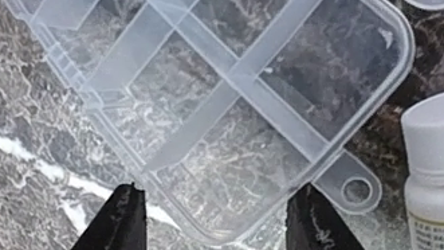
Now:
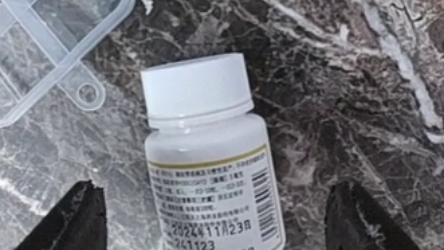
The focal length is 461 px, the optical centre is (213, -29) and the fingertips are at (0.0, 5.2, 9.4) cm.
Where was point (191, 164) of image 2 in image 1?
out of view
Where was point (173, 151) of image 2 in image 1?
out of view
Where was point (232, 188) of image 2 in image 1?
out of view
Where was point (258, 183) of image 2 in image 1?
out of view
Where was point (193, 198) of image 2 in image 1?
out of view
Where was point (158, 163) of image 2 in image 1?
[431, 220]
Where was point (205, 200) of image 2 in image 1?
out of view
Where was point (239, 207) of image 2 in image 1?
out of view
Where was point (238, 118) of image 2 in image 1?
out of view
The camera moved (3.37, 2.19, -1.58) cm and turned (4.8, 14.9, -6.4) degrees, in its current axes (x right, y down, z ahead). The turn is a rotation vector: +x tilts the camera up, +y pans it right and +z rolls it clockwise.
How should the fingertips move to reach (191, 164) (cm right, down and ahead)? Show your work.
Same point in image 1: out of view, so can't triangulate
Depth by eye ≈ 10.5 cm
Right of the camera ≈ -0.6 cm
Down from the camera ≈ 4.7 cm
Offset = (right, down, depth) − fingertips = (-0.6, 4.7, 10.5) − (0.0, 5.2, 9.4) = (-0.6, -0.5, 1.1) cm
Would closing now pinch that exact spot? maybe
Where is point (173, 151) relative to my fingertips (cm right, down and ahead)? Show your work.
Same point in image 1: out of view, so can't triangulate
Depth by eye ≈ 10.7 cm
Right of the camera ≈ -1.0 cm
Down from the camera ≈ 4.4 cm
Offset = (right, down, depth) − fingertips = (-1.0, 4.4, 10.7) − (0.0, 5.2, 9.4) = (-1.0, -0.8, 1.3) cm
Would closing now pinch that exact spot? no
